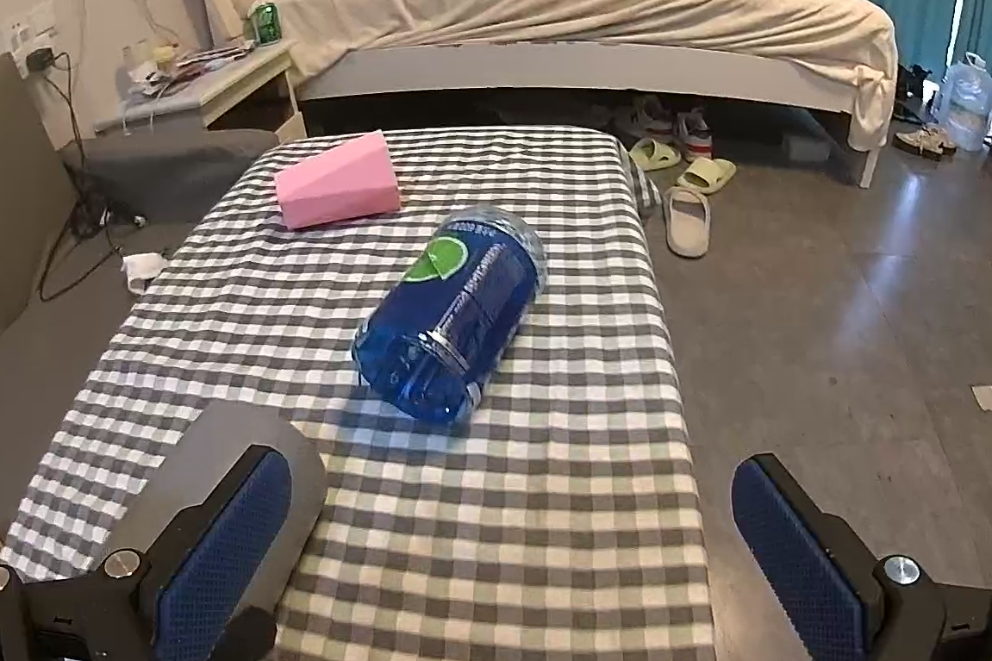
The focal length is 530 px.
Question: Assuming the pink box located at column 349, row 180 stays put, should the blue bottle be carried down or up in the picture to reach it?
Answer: up

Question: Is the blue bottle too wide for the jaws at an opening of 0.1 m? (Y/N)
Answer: N

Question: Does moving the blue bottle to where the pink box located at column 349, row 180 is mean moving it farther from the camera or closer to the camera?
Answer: farther

